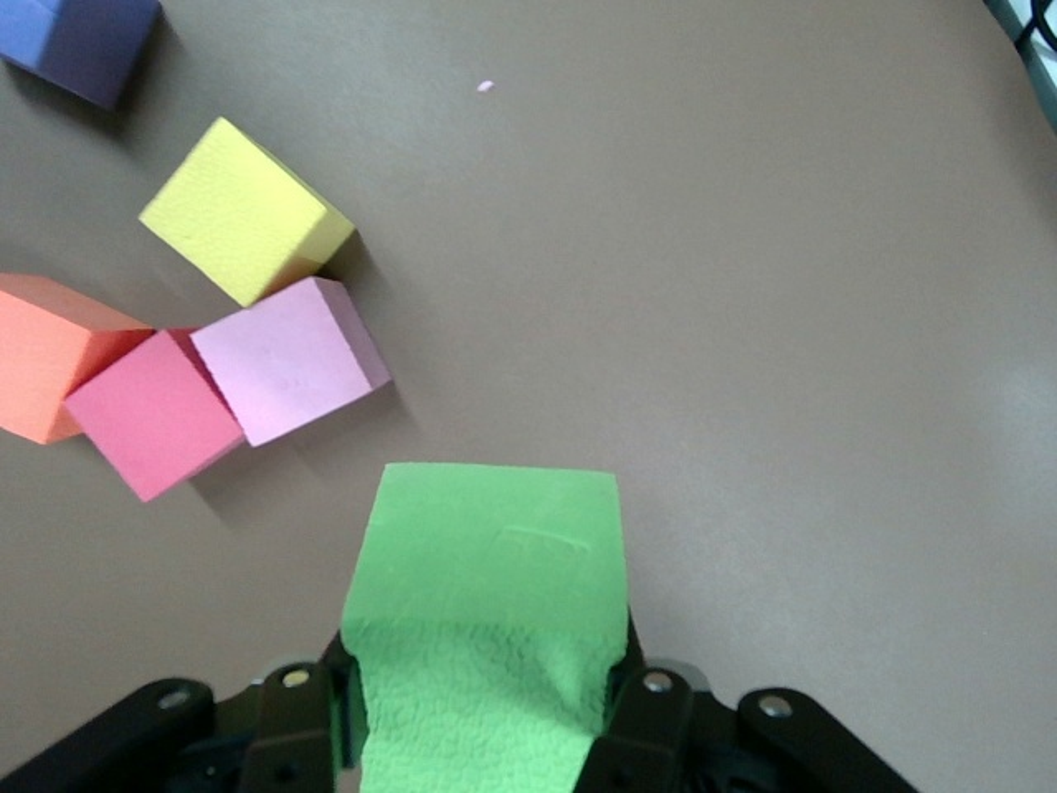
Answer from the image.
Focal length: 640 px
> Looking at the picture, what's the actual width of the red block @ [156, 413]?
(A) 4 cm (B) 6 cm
B
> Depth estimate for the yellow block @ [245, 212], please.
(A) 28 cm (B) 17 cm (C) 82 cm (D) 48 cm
A
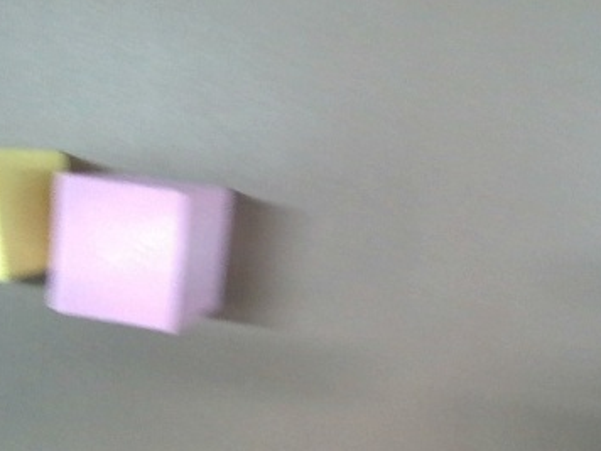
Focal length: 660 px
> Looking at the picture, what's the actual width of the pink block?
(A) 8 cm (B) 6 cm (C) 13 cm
A
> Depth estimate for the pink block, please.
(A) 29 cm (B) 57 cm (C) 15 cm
A
